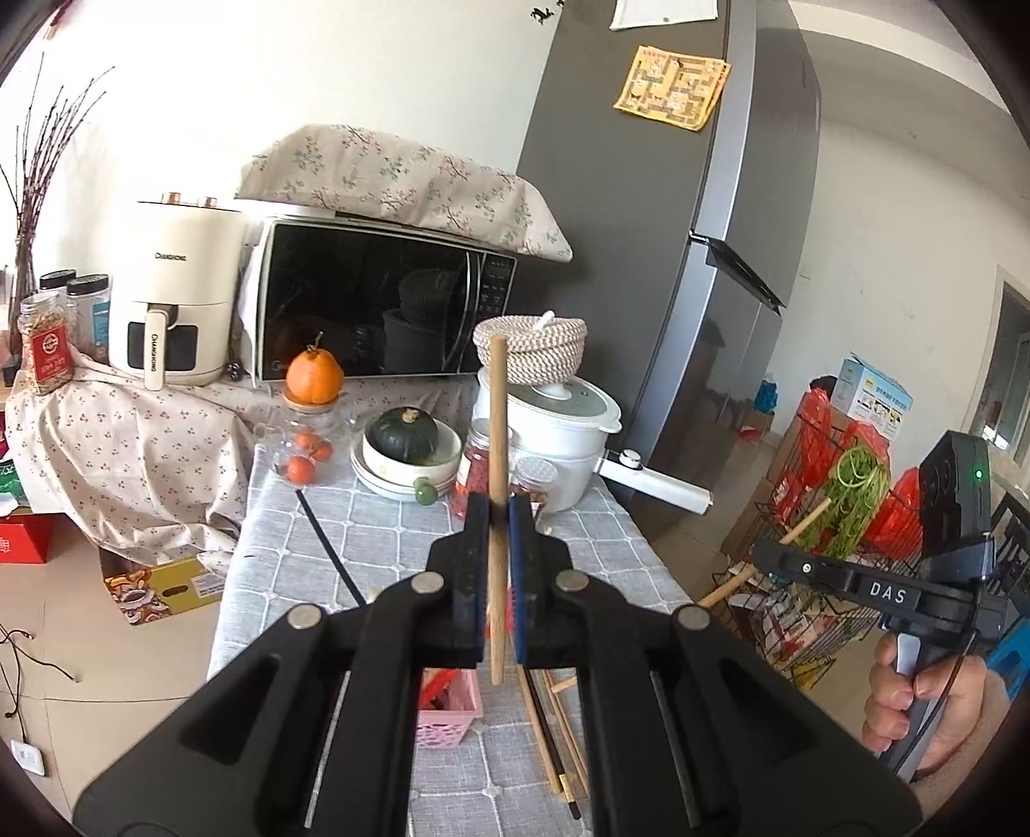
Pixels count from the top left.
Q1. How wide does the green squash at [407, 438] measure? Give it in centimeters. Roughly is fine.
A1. 10

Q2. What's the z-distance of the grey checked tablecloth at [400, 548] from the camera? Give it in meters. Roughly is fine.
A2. 0.48

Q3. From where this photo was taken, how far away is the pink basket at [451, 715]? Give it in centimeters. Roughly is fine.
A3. 21

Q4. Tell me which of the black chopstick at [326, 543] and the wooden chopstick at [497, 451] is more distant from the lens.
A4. black chopstick

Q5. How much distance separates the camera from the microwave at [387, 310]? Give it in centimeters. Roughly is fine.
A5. 62

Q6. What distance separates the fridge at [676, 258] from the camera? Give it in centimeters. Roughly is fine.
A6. 65

